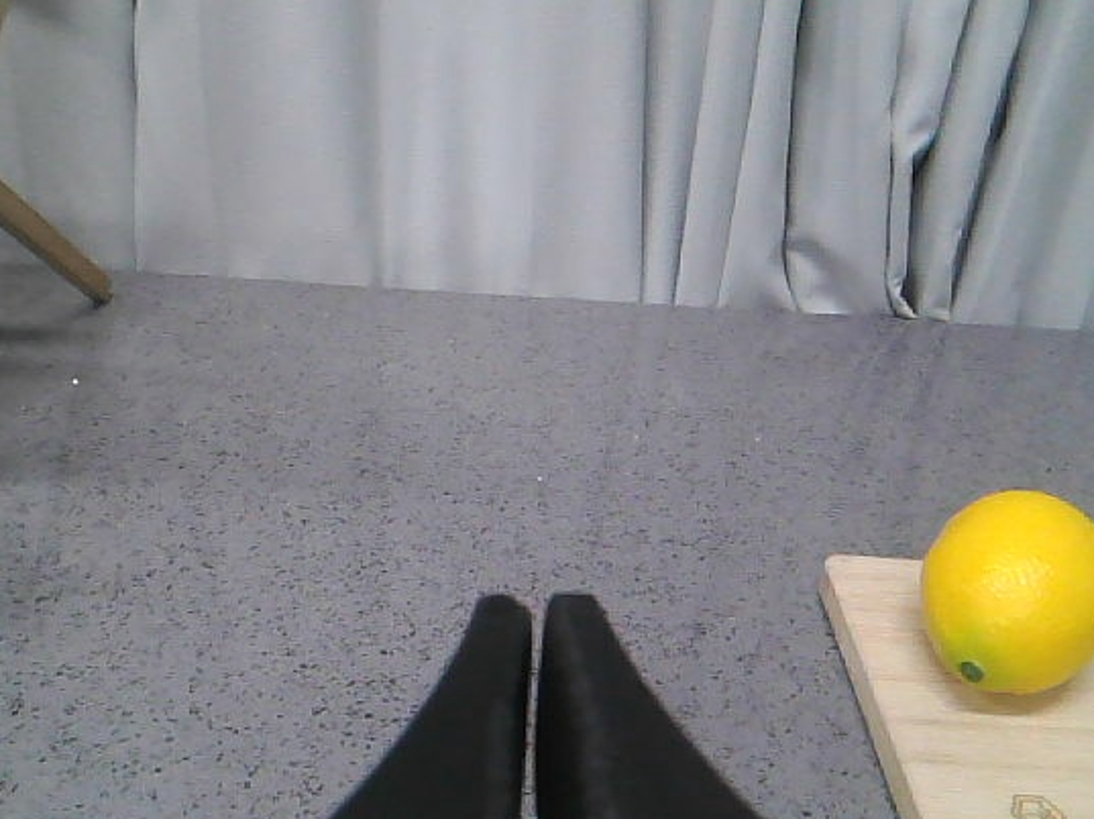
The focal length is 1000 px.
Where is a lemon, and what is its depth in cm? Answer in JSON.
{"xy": [1019, 569], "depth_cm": 35.6}
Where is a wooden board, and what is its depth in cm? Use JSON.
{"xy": [1048, 799], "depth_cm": 33.5}
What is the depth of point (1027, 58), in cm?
68.1
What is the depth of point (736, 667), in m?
0.405
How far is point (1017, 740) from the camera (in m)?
0.356
